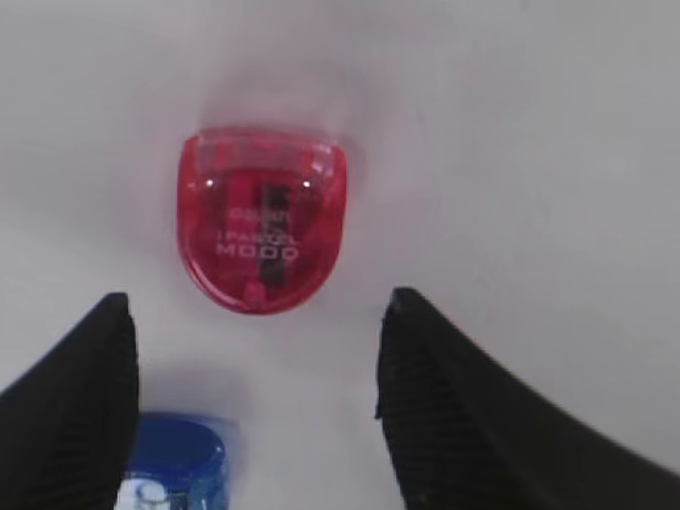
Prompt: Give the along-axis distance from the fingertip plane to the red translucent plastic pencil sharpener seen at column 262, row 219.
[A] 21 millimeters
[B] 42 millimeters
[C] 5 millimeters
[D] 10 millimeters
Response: A

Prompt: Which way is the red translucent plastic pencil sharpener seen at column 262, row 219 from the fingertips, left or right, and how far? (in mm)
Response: right: 2 millimeters

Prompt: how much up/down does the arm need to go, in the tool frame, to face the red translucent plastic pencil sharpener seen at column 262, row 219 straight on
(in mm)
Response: up: 8 millimeters

